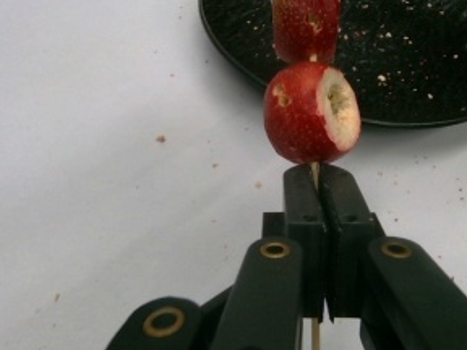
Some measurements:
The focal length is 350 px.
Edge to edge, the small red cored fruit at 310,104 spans 0.024 m.
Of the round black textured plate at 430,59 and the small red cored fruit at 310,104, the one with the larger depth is the round black textured plate.
